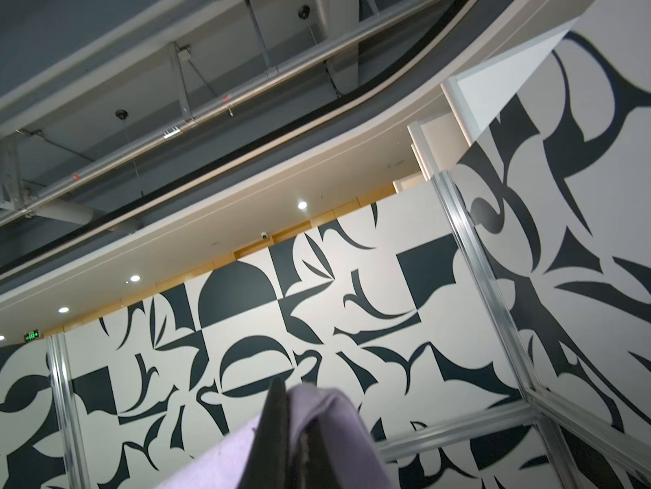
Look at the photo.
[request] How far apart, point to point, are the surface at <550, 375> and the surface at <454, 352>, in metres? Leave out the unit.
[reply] 0.161
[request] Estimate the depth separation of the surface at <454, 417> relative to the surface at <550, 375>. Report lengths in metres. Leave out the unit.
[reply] 0.092
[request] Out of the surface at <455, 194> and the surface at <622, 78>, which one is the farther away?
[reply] surface at <455, 194>
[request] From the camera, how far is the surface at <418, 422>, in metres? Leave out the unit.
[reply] 0.638
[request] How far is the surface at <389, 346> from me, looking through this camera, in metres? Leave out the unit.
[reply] 0.658
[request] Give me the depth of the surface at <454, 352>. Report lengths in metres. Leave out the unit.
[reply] 0.640
